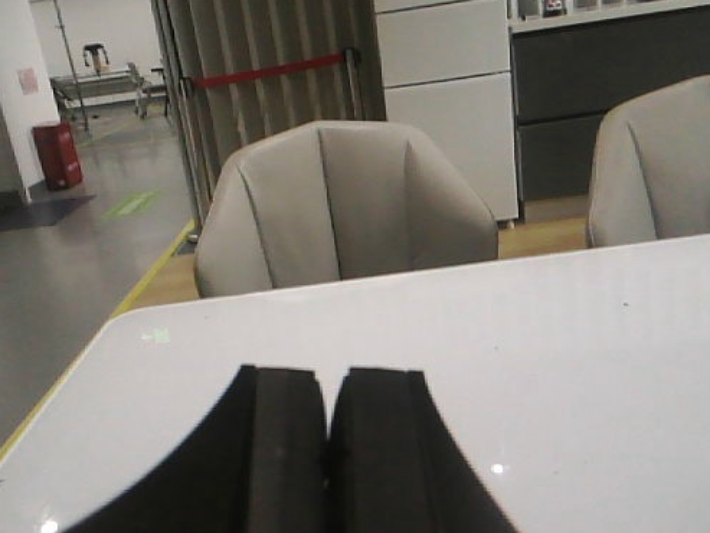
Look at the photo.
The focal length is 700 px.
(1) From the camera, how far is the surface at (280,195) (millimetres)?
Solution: Around 1196 mm.
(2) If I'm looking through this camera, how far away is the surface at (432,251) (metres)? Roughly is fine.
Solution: Roughly 1.17 m from the viewpoint.
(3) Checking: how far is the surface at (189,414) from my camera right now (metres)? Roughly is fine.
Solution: 0.67 m.
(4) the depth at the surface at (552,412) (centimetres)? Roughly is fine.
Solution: The camera is 59 cm from the surface at (552,412).
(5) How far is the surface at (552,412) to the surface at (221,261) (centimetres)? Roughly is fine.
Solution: Close to 65 cm.
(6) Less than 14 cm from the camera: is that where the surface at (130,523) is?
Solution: yes
